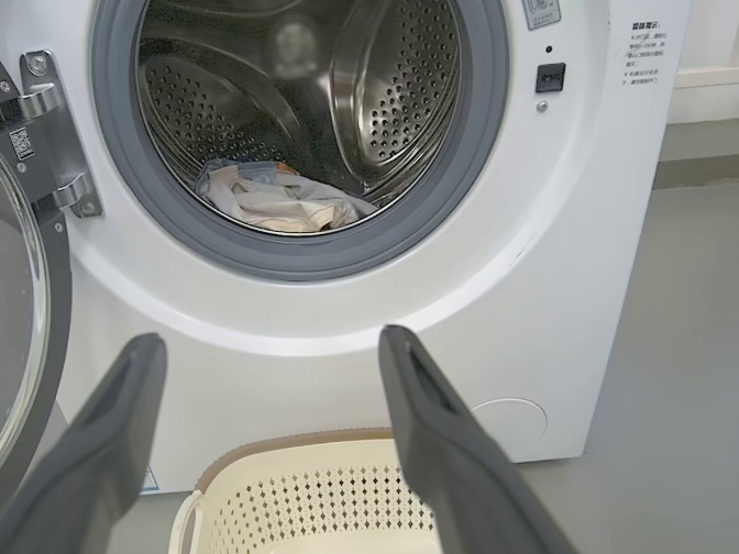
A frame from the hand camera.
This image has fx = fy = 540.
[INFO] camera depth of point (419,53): 674 millimetres
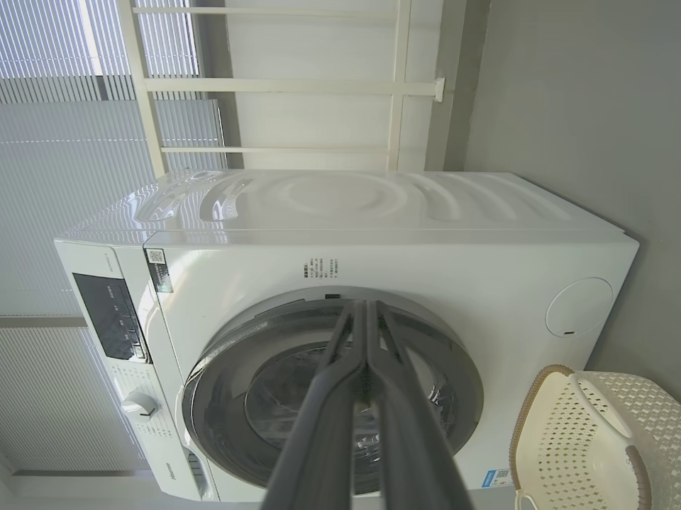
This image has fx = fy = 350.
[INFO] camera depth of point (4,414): 1593 millimetres
